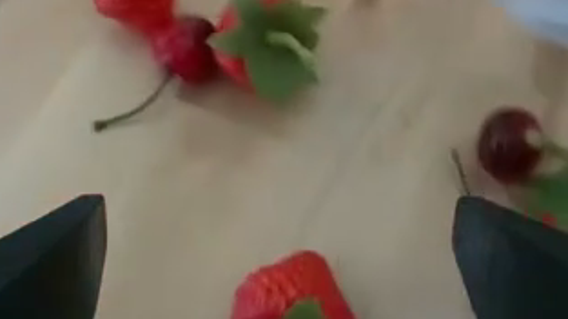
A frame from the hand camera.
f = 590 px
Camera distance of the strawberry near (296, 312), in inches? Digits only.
5.7
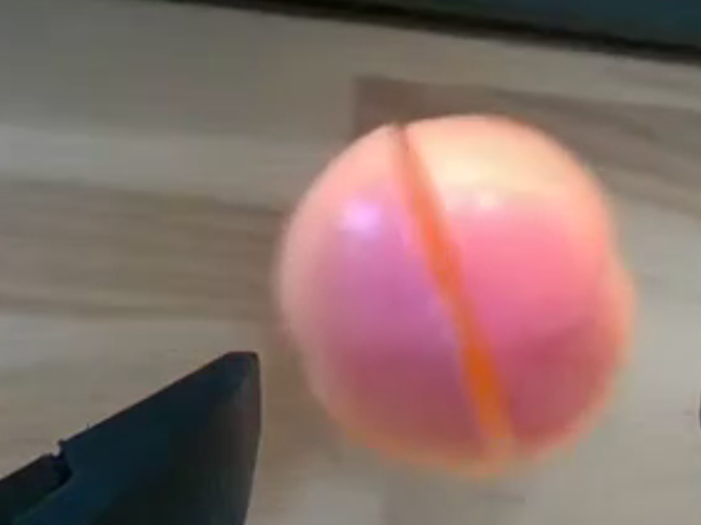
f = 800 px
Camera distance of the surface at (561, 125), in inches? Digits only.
6.0
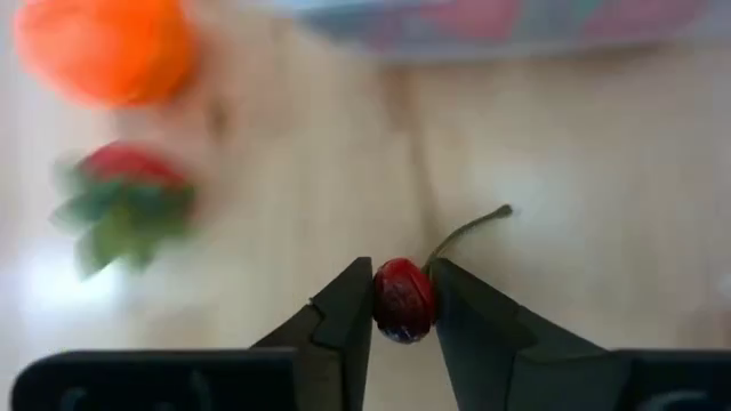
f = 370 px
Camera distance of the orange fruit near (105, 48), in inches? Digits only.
4.3
